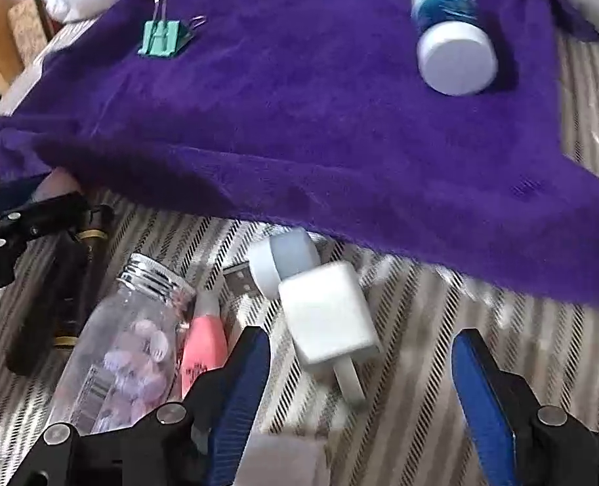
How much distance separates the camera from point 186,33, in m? Somewhere near 0.254 m.
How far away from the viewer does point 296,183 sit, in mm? Looks like 134 mm.
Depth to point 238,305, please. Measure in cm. That's 15.7 cm.
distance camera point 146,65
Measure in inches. The depth is 10.3 in.
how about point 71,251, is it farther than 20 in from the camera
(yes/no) no
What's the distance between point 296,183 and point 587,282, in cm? Around 10.7 cm.
